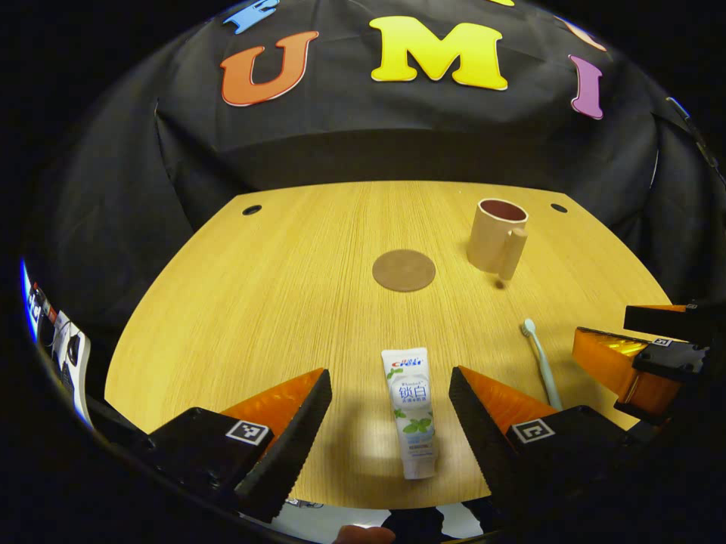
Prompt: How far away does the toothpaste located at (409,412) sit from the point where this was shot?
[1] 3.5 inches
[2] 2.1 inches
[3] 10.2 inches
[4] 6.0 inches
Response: [4]

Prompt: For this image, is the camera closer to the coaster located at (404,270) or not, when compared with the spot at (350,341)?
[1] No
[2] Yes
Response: [1]

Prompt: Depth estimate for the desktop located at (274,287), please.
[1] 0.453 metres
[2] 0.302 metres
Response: [2]

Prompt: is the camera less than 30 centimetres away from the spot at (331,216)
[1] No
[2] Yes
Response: [1]

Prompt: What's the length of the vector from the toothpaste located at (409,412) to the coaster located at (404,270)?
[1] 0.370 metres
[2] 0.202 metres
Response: [2]

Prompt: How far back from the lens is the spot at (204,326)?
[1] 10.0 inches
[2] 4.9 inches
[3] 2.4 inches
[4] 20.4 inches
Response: [1]

